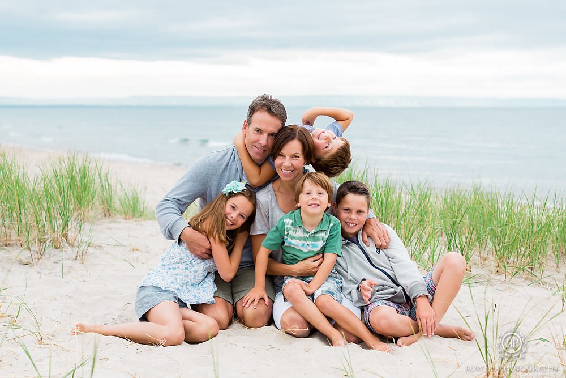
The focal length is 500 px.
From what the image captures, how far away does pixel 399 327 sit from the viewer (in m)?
3.16

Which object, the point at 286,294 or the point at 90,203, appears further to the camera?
the point at 90,203

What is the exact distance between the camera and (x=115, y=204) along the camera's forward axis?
6.57 metres

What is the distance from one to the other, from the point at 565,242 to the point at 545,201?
438 mm

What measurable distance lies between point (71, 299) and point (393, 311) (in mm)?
2380

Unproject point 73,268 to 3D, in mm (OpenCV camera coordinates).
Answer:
(-1837, 696, 4398)

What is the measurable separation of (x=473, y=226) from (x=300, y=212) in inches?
89.9

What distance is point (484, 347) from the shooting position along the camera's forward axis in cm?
304

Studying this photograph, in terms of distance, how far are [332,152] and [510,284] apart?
7.03 feet

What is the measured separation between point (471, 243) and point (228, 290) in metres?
2.38

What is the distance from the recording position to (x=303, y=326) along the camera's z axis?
3271 mm

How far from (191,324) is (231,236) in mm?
681

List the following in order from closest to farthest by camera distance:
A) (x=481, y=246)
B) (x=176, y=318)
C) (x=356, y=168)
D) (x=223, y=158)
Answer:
1. (x=176, y=318)
2. (x=223, y=158)
3. (x=481, y=246)
4. (x=356, y=168)

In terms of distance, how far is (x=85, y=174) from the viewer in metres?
5.34

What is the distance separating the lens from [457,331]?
3.25 metres

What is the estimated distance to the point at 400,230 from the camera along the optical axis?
488cm

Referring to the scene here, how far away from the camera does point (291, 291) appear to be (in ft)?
10.7

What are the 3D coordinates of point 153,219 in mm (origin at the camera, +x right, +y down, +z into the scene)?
(-1707, 394, 6578)

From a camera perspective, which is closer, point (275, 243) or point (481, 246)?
point (275, 243)

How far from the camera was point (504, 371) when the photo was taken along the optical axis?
246 centimetres

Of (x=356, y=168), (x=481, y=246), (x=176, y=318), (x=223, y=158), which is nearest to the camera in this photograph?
(x=176, y=318)

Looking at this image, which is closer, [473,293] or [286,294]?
[286,294]

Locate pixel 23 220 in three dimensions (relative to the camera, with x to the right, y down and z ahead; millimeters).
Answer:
(-2290, 275, 4418)
